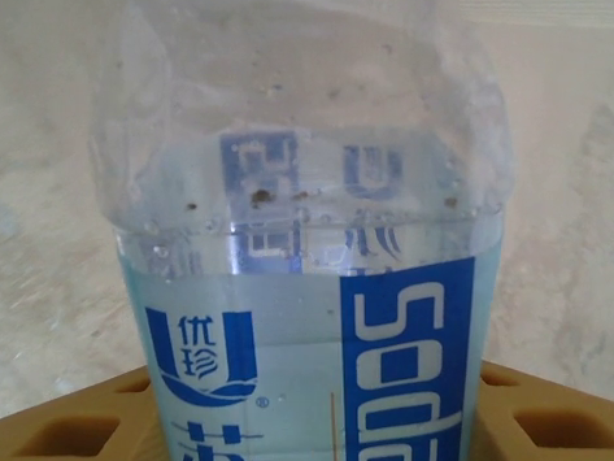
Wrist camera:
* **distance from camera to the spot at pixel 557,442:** 0.074 meters.
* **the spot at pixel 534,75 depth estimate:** 0.353 meters.
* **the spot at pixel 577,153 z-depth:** 0.420 meters.
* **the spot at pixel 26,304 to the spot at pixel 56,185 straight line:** 0.047 meters.
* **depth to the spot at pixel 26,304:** 0.193 meters.
